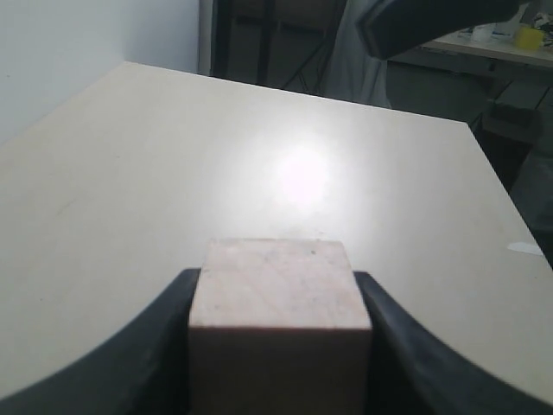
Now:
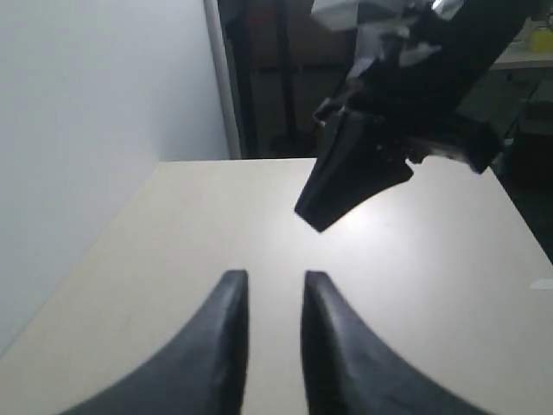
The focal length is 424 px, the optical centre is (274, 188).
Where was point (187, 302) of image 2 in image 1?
[142, 203]
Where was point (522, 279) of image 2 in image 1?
[501, 239]
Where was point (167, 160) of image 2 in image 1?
[132, 63]
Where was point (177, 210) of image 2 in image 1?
[139, 112]
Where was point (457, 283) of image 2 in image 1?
[437, 232]
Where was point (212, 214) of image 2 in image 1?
[179, 124]
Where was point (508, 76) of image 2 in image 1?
[489, 66]
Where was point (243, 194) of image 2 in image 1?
[216, 112]
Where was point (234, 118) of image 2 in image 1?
[210, 45]
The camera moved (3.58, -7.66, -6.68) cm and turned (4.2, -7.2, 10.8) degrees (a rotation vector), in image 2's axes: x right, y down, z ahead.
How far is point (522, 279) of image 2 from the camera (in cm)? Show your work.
In image 1: (501, 239)
Lens distortion: small
With the camera's turn undone = (501, 239) rotated by (-4.2, 7.2, -10.8) degrees = (586, 223)
Shift in x = 586 − 522 = 64 px
Pixels from centre = 586 − 274 = 312 px
Depth = (focal length × move right − pixels from centre × move ahead) / shift = (424 × 3.58 − 312 × (-6.68)) / 64 = (1517.92 − (-2084.16)) / 64 = 3602.08 / 64 = 56.3 cm
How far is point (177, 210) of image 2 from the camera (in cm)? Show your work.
In image 1: (139, 112)
Lens distortion: small
With the camera's turn undone = (139, 112) rotated by (-4.2, 7.2, -10.8) degrees = (188, 166)
Shift in y = 166 − 210 = -44 px
Pixels from centre = 166 − 188 = -22 px
Depth = (focal length × move down − pixels from centre × move ahead) / shift = (424 × (-7.66) − (-22) × (-6.68)) / (-44) = (-3247.84 − 146.96) / (-44) = -3394.8 / (-44) = 77.2 cm
